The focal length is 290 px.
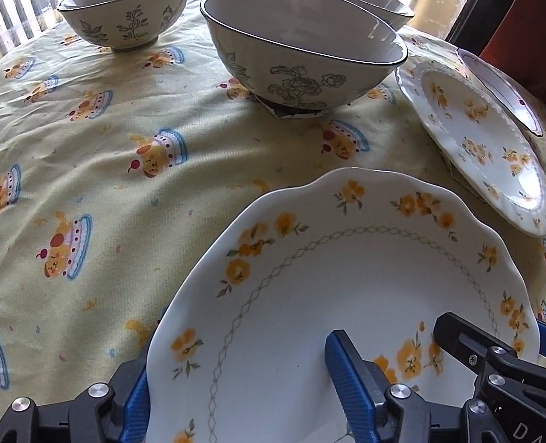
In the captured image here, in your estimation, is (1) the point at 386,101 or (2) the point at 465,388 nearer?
(2) the point at 465,388

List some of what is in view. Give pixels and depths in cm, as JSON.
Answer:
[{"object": "tablecloth", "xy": [69, 176], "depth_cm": 15.0}, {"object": "scalloped plate", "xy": [348, 288], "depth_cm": 12.4}]

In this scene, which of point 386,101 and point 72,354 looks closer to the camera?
point 72,354

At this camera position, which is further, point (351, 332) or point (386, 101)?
point (386, 101)

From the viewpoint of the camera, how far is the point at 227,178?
165 mm

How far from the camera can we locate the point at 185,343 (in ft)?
0.274

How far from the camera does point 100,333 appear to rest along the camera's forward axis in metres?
0.114

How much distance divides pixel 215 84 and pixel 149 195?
4.37 inches

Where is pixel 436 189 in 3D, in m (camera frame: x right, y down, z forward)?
(0.082, -0.018, 0.127)

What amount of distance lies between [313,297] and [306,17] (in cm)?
20.9

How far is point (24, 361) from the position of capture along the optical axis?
96 mm

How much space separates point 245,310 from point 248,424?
0.047 metres

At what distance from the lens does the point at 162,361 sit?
7.6 cm

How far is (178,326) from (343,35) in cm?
22.0

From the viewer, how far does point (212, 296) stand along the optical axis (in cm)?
9.3

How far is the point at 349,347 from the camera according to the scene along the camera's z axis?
0.097 metres

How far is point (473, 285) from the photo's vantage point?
12.9 centimetres

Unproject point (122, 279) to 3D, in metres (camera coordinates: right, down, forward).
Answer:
(-0.076, 0.028, 0.128)
